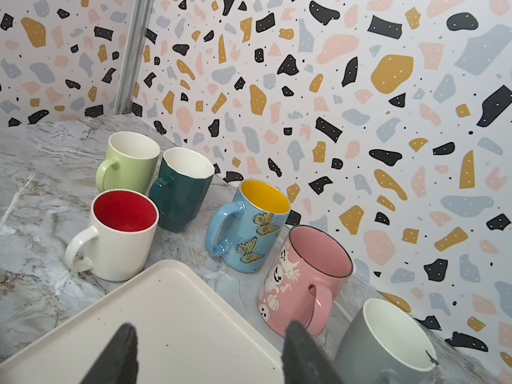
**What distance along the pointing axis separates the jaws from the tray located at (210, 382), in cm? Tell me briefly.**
Estimated 14.1cm.

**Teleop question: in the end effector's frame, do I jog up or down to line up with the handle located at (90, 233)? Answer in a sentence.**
You'd move down.

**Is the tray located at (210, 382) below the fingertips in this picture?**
Yes.

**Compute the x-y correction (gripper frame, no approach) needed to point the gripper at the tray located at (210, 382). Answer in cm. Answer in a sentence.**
Shift 0.2cm to the right and 26.8cm down.

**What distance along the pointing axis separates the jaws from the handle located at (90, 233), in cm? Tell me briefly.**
Estimated 23.3cm.

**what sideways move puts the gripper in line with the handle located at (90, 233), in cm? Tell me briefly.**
13.6cm to the left, more or less.

